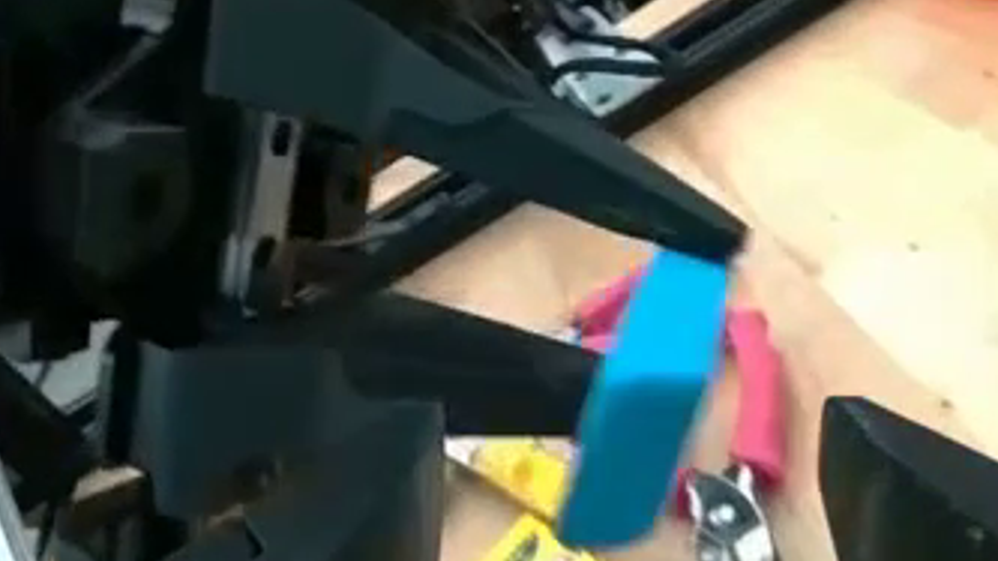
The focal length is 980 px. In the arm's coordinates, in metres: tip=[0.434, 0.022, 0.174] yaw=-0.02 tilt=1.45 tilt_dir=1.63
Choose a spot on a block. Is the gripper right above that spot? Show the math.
Block: at (651, 391)
Going straight down, the gripper lands at: (629, 436)
Gap right in the picture ≈ 0.006 m
Gap up in the picture ≈ -0.003 m
Picture right, in the arm's axes = (cos(yaw), sin(yaw)) = (cos(-0.02), sin(-0.02)) = (1.000, -0.020)
Picture up, in the arm's axes = (-sin(yaw), cos(yaw)) = (0.020, 1.000)
Move = gap right × picture right + gap up × picture up = 0.006 × (1.000, -0.020) + (-0.003) × (0.020, 1.000) = (0.006, -0.003) m
New position = tip + move = (0.434, 0.022) + (0.006, -0.003) = (0.440, 0.019) m
Length of the move = √(0.006² + (-0.003)²) = 0.007 m
Lined up (within 0.02 m)? 0.007 < 0.02, so yes
